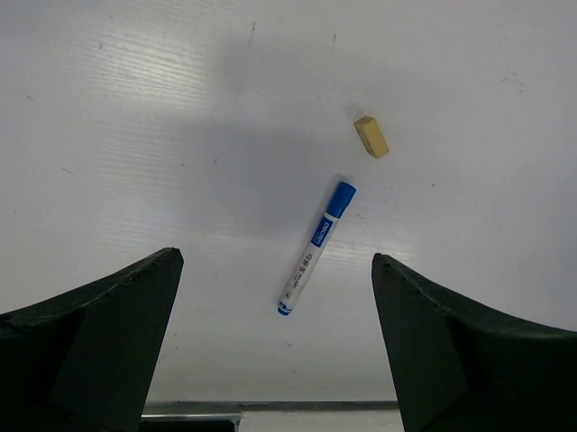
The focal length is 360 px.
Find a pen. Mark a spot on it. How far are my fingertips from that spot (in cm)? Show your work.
Where the fingertips would meet: at (274, 258), depth ≈ 14.9 cm
Pen: at (343, 193), depth ≈ 31.3 cm
Ahead = object depth - fingertip depth = 31.3 - 14.9 = 16.4 cm
Right of the fingertips ≈ 5.5 cm
Down from the fingertips ≈ -3.9 cm
Distance = sqrt(ahead^2 + right^2 + down^2) = sqrt(16.4^2 + 5.5^2 + (-3.9)^2) = 17.7 cm
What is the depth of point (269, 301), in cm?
35.6
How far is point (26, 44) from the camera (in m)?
0.244
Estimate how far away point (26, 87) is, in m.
0.253
